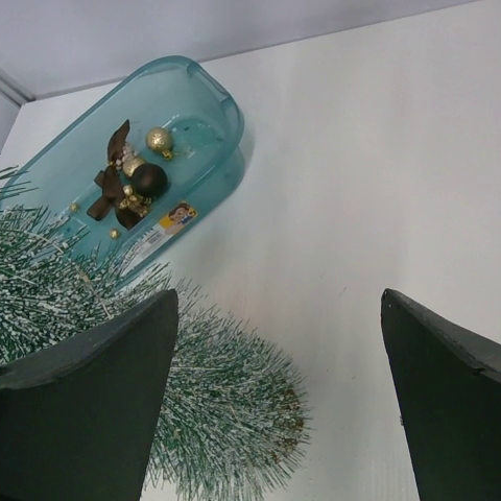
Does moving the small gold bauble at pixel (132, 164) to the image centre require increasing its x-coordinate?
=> Yes.
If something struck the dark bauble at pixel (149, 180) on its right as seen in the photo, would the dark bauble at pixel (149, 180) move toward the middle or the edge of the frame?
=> The edge.
